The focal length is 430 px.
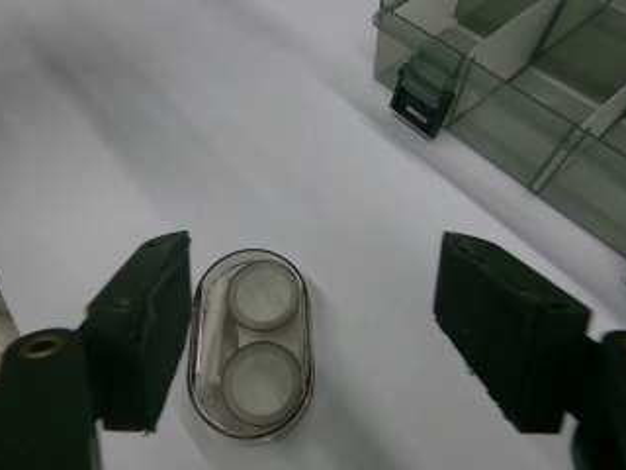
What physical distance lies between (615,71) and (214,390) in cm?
21.8

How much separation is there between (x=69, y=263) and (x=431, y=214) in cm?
15.6

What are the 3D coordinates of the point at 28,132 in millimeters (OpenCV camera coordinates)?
(-151, -55, 212)

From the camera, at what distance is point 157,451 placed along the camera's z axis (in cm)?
14.1

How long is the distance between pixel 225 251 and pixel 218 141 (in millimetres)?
60

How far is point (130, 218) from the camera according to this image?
0.609 ft

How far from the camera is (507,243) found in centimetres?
17.7

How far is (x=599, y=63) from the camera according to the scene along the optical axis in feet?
0.668

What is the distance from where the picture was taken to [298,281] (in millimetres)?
151

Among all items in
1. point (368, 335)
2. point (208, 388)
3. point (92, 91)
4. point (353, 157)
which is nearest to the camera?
point (208, 388)

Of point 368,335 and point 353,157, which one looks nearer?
point 368,335

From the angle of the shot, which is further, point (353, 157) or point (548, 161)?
point (353, 157)

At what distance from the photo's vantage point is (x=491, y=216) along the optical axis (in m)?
0.184

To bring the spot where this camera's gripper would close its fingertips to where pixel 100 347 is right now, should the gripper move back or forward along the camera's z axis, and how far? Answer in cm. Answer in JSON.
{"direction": "back", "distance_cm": 5.0}

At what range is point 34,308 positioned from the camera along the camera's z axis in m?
0.165

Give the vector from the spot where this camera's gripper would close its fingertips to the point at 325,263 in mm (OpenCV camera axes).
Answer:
(6, 5, 61)

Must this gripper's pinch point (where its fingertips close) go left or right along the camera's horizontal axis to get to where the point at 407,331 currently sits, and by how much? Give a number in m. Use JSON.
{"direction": "right", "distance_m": 0.035}

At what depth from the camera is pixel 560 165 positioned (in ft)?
0.547

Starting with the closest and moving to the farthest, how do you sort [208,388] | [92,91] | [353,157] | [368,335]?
[208,388], [368,335], [353,157], [92,91]

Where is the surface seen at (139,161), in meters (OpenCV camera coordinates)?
(-0.084, -0.036, 0.201)

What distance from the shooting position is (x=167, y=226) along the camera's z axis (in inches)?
7.23

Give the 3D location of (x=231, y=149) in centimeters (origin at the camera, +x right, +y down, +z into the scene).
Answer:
(-3.9, -4.1, 20.3)

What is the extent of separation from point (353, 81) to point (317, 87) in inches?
0.73

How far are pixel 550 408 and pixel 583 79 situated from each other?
0.193m

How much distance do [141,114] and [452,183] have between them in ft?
0.517

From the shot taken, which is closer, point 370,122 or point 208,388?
point 208,388

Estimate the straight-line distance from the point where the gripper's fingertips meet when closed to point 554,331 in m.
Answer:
0.059
